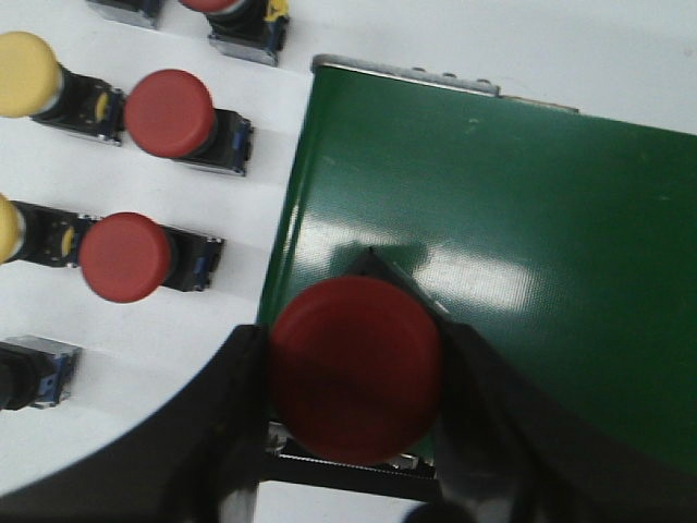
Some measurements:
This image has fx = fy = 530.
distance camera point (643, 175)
approx. 8.5 inches
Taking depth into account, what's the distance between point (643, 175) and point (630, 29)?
approx. 4.6 inches
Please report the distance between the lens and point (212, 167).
approx. 10.8 inches
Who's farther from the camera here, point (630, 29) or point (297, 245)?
point (630, 29)
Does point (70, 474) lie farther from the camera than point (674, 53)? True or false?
false
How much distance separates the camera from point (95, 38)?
approx. 12.2 inches
